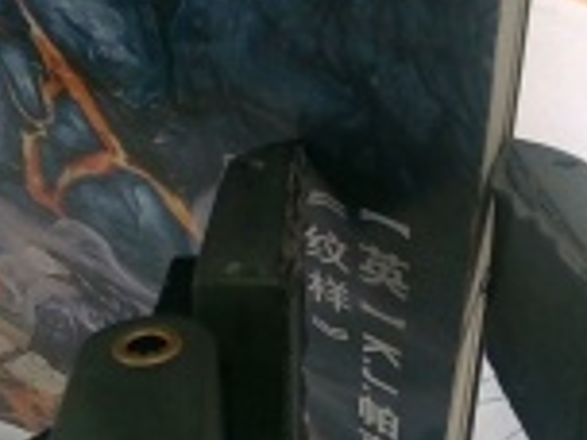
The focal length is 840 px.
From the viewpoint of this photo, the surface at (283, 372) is 7.5 centimetres away.
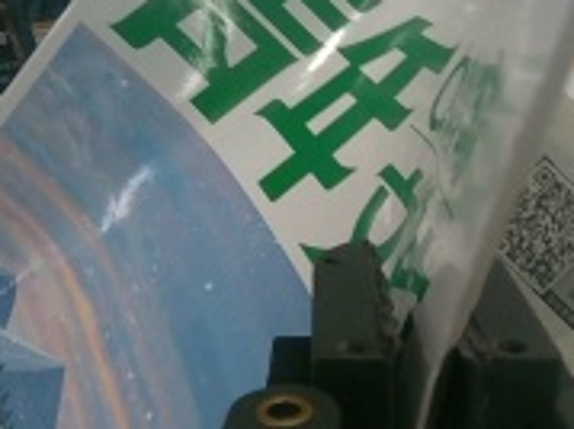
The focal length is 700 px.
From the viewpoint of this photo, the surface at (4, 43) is 43.2 centimetres away.
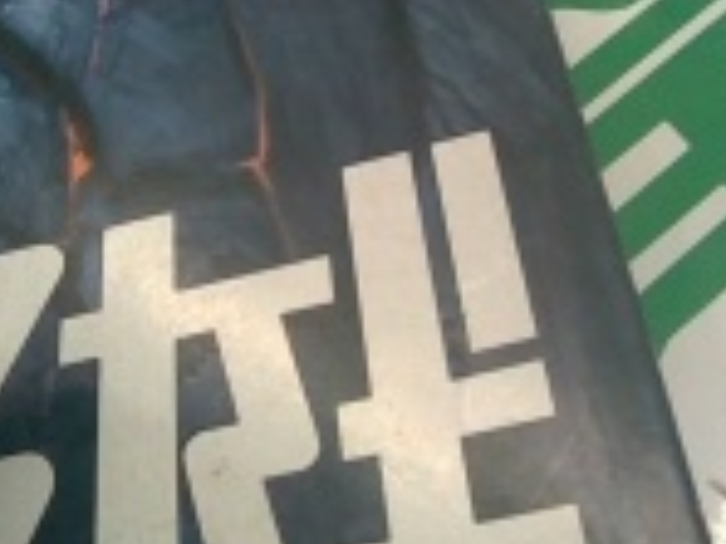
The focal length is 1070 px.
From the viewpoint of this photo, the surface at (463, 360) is 8.8 centimetres away.
